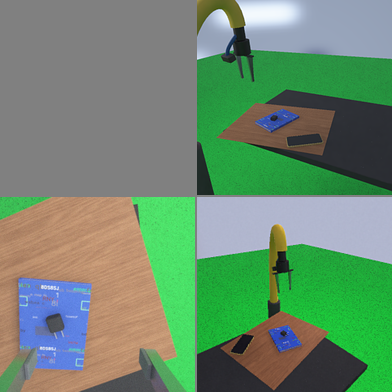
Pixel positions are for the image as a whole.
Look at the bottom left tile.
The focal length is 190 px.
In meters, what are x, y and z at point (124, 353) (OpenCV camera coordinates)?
(0.055, 0.119, 0.384)

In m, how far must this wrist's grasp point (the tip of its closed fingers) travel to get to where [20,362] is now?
0.038

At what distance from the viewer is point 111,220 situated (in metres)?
0.300

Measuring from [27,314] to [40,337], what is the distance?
0.165 ft

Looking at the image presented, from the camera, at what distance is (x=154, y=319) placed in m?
0.363

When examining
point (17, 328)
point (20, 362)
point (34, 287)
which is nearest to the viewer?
point (20, 362)

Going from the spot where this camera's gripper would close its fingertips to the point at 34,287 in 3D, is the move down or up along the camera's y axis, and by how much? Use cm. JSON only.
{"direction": "up", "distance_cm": 4.7}

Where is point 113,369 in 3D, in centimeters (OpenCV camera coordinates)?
(3.2, 15.5, 39.4)

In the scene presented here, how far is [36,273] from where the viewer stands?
1.038 feet

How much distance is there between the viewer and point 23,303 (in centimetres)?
32.0

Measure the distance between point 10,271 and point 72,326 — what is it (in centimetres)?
14.3

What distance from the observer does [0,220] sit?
0.286 metres

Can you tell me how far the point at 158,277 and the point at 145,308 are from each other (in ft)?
2.426

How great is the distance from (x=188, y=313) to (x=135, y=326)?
0.897m

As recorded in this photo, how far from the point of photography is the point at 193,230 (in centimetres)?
97.8

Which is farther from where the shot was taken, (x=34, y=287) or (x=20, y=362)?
(x=34, y=287)

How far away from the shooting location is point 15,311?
1.100ft

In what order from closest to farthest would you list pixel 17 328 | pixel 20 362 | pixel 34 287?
pixel 20 362, pixel 34 287, pixel 17 328

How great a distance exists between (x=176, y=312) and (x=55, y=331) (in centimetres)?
96.2

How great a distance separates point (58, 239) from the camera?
0.302 metres

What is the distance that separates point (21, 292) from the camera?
314 millimetres

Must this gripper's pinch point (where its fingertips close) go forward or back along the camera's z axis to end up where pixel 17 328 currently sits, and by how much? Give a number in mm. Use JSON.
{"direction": "forward", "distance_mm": 234}

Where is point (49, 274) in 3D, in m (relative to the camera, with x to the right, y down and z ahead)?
(-0.081, -0.035, 0.319)

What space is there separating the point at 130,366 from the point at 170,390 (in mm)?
338
